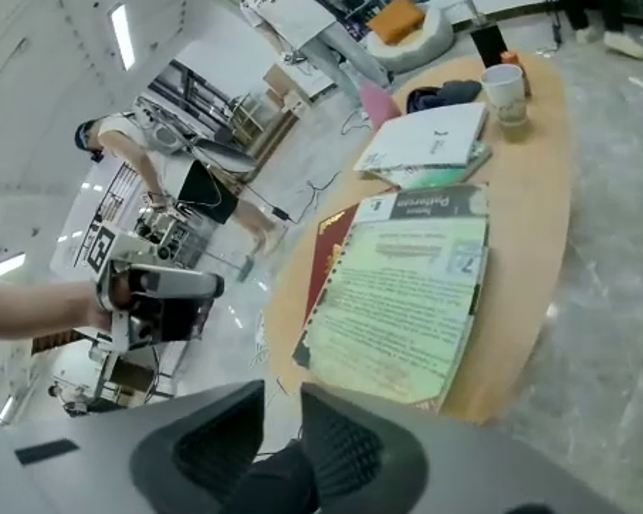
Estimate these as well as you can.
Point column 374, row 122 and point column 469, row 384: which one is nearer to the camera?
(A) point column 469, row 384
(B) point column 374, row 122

(A)

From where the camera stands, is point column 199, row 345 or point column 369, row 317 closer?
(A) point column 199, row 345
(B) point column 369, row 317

(B)

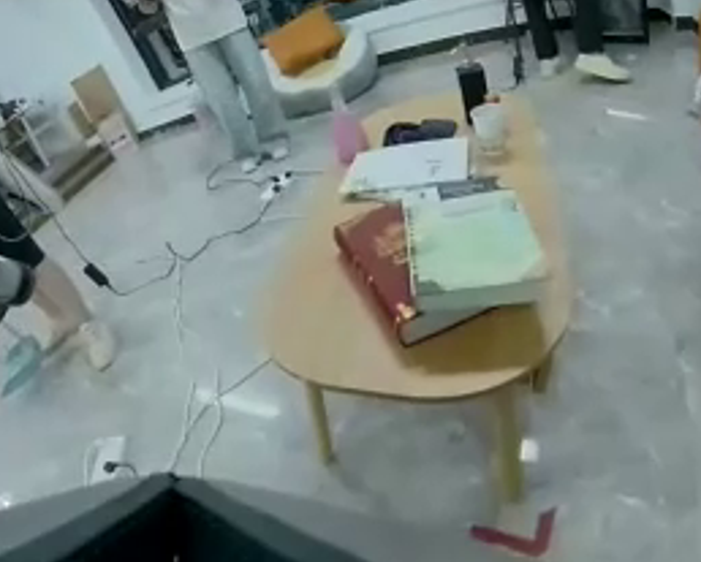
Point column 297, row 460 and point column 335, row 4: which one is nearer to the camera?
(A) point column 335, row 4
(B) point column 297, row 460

(B)

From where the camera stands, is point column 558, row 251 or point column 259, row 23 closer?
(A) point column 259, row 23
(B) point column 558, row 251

(B)

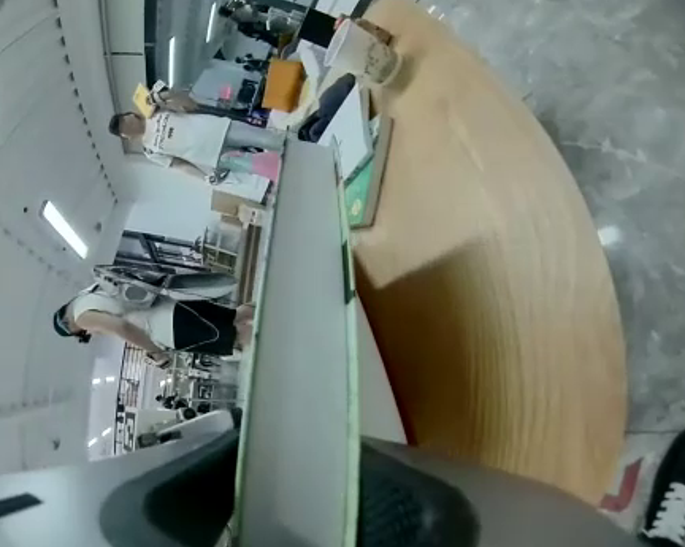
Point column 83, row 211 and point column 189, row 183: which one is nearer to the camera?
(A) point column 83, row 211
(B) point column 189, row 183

(A)

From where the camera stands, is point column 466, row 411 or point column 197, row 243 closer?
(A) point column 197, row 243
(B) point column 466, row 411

(B)

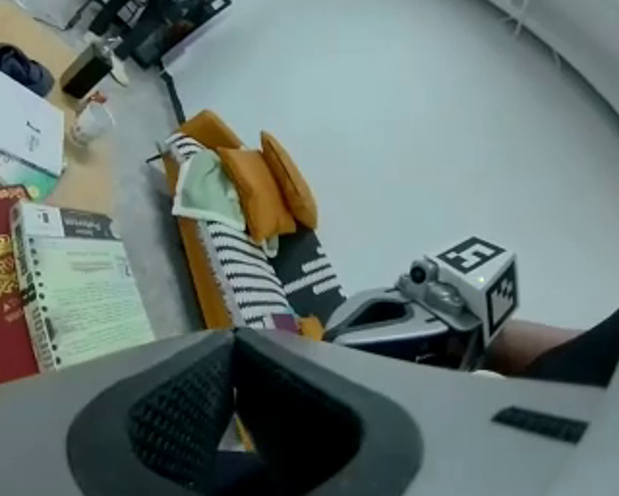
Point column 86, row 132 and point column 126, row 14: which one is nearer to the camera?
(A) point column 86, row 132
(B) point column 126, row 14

(A)

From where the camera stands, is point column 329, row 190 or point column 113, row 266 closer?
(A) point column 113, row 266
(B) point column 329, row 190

(A)

